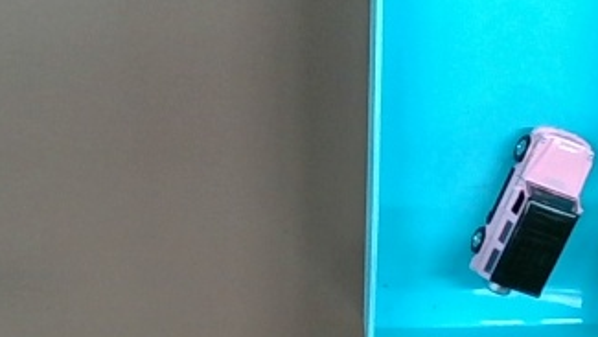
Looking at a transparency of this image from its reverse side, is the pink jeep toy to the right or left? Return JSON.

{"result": "left"}

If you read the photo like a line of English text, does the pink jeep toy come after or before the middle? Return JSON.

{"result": "after"}

